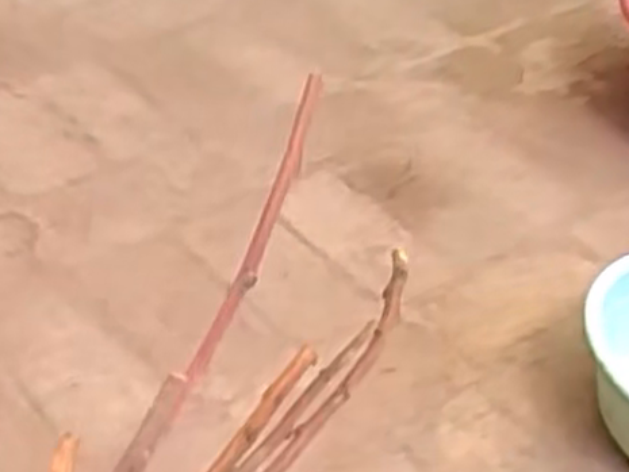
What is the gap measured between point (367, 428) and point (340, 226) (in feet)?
0.912

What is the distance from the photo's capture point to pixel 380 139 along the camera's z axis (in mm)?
1284

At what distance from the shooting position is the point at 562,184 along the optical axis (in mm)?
1232

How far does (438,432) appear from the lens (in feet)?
3.127

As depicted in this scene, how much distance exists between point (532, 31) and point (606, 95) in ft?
0.642

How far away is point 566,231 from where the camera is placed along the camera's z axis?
1181 mm

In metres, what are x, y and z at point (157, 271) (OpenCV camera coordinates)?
(-0.160, 0.036, 1.087)

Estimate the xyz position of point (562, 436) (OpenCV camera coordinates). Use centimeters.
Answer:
(22.5, 18.2, 95.7)

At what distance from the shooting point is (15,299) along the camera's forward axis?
3.500 ft

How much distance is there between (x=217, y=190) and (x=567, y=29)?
0.618 metres

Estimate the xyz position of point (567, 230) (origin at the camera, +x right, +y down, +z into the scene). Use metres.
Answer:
(0.283, -0.006, 1.182)

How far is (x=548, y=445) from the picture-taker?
951 millimetres

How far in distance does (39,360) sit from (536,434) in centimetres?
46.2

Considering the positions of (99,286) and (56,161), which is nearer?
(99,286)

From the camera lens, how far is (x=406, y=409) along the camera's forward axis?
0.962 m

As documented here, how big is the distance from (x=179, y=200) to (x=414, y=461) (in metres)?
0.424

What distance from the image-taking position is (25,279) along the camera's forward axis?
1.088 m

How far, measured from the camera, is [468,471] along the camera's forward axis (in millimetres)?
918

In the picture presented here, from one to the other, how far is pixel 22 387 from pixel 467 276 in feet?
1.525
